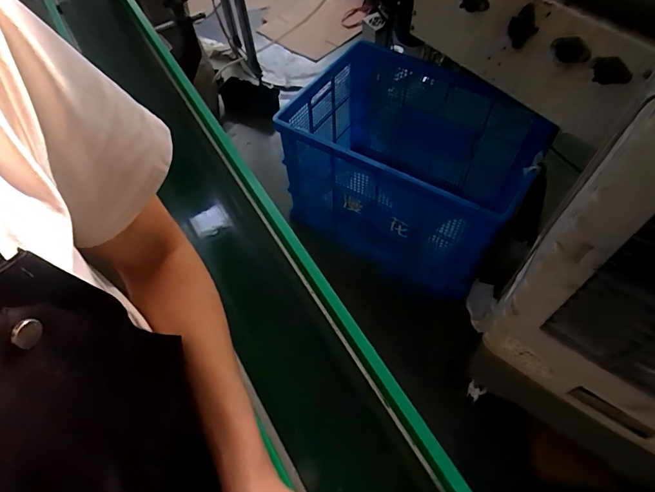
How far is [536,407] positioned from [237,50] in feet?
6.288

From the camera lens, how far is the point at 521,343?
2.974ft

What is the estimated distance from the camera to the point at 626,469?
101.9cm

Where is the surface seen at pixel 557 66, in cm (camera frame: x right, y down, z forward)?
(56.9, -44.5, 101.6)

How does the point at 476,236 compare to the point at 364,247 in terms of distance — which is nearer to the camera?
the point at 476,236

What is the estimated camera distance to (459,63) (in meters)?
1.316

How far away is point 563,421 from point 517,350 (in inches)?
14.30

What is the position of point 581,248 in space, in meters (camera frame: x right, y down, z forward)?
(0.405, 0.005, 0.654)

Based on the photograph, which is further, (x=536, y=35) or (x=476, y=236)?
(x=476, y=236)

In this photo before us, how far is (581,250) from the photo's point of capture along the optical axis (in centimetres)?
65.7

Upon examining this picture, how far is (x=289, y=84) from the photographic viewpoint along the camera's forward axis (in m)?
2.061

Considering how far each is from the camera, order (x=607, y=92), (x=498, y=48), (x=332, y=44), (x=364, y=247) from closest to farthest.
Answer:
(x=607, y=92)
(x=498, y=48)
(x=364, y=247)
(x=332, y=44)

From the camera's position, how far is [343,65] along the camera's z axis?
173.3cm

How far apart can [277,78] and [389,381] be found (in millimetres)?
1966

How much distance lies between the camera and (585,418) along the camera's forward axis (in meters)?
1.069

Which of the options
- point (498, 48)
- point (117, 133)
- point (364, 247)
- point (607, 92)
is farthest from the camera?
point (364, 247)

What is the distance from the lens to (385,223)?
1381 millimetres

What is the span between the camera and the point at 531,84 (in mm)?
1142

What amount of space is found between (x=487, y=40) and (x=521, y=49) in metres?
0.122

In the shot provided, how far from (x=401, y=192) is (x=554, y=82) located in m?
0.483

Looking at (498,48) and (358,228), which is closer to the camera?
(498,48)

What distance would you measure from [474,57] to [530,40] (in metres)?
0.232

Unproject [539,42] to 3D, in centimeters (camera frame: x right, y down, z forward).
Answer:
(52.4, -50.2, 101.3)
